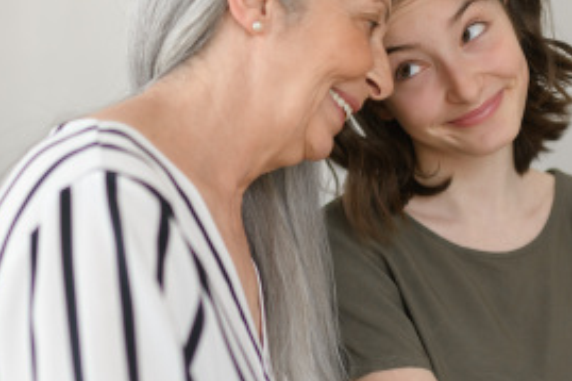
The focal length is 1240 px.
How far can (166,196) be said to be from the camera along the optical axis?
85 cm

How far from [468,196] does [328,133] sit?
305 mm

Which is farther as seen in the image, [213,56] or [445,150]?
[445,150]

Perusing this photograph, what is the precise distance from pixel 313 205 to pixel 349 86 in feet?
0.73

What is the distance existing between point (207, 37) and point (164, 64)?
43mm

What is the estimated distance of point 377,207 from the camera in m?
1.31

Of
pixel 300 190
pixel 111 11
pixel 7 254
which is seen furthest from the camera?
pixel 111 11

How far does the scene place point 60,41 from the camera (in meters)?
4.05

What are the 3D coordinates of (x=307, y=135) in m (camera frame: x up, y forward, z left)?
(0.05, 1.10, -0.02)

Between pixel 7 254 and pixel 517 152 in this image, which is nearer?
pixel 7 254

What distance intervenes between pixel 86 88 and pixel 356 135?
2.83 m

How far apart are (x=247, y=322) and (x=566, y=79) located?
683 mm

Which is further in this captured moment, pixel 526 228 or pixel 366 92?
pixel 526 228

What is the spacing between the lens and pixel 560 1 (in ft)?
14.8

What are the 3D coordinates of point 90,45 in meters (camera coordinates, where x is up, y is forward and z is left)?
(0.47, 4.07, 0.64)

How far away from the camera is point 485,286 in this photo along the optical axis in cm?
132

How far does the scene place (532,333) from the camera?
1.32m

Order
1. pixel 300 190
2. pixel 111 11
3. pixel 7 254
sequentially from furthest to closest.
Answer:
pixel 111 11 > pixel 300 190 > pixel 7 254

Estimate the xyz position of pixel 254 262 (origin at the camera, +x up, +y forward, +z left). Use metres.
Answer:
(-0.07, 1.25, 0.03)

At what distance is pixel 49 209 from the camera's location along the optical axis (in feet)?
2.61

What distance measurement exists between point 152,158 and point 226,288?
108mm

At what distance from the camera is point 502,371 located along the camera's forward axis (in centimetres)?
129

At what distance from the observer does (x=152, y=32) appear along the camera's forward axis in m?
1.05
